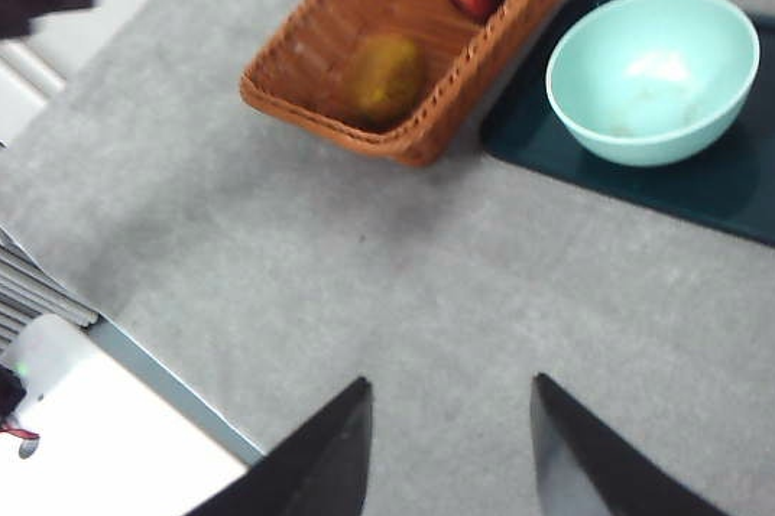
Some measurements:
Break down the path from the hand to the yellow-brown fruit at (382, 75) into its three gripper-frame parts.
left 1.9in, up 0.4in, forward 15.4in
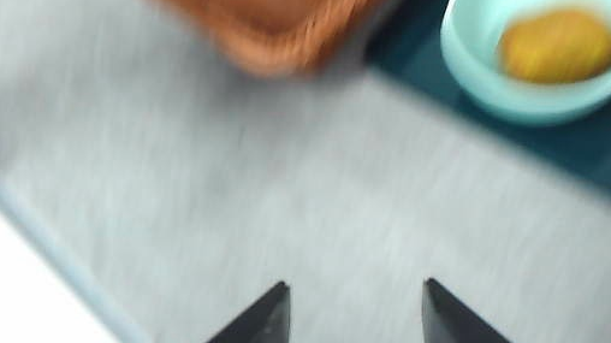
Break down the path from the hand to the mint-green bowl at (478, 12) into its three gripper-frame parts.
right 3.2in, up 1.5in, forward 10.5in
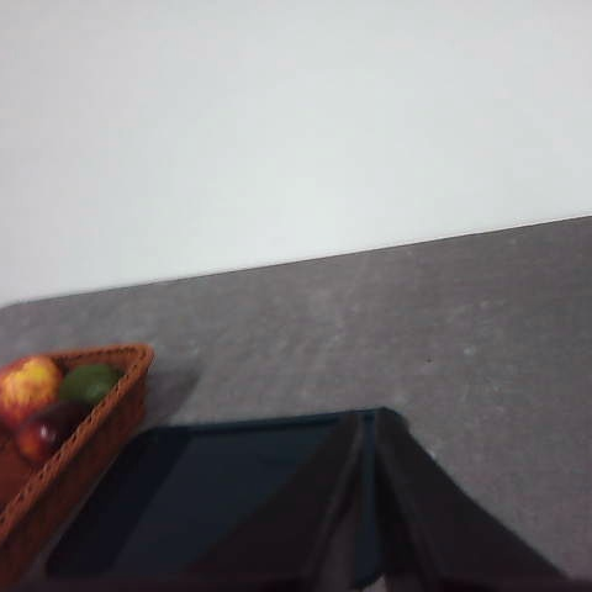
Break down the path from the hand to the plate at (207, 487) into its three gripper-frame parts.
left 5.1in, down 9.5in, forward 10.4in
